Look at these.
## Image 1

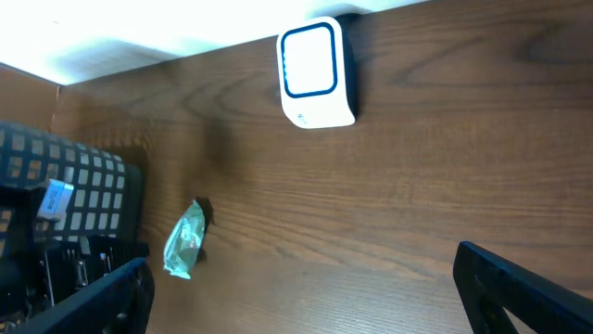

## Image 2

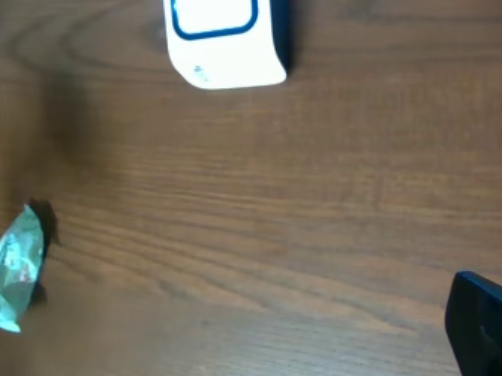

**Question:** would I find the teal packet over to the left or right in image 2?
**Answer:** left

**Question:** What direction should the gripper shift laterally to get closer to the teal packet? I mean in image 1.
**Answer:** left

